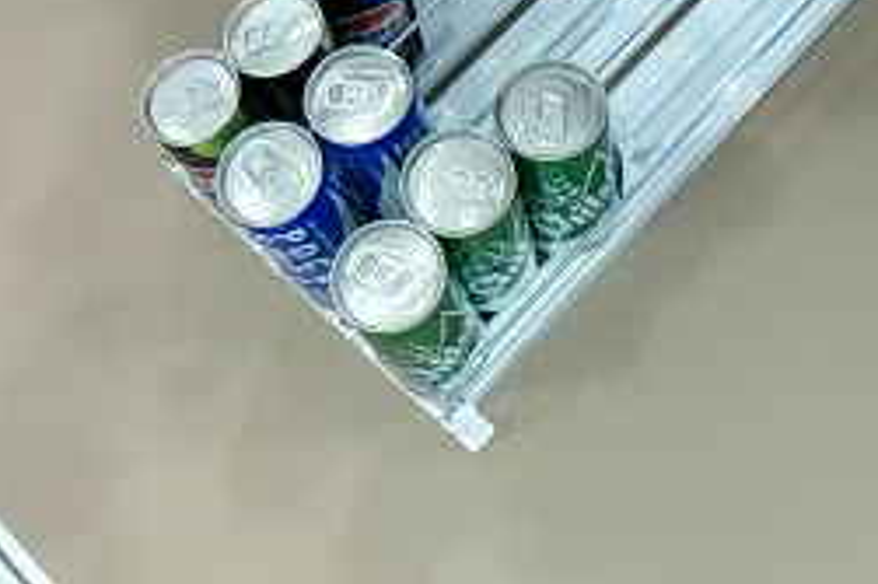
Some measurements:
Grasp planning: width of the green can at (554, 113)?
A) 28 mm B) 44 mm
B
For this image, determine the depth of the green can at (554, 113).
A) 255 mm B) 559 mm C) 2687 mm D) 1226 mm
B
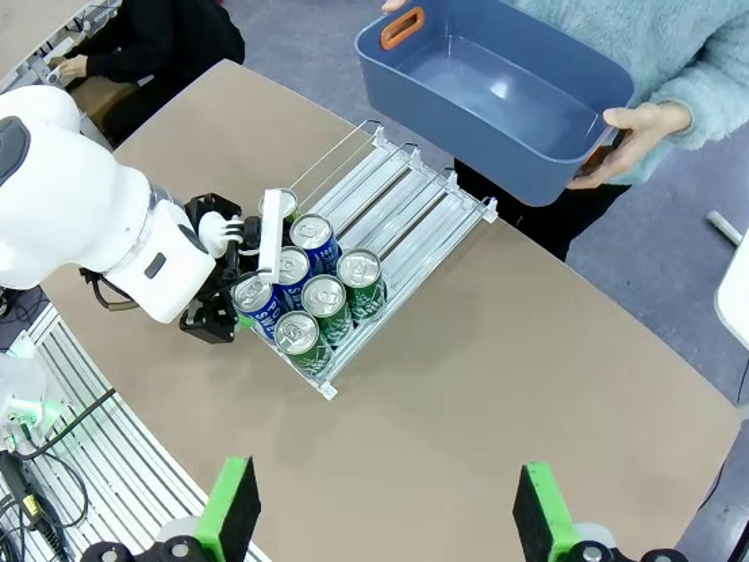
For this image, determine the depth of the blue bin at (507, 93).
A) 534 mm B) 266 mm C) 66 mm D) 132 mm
A
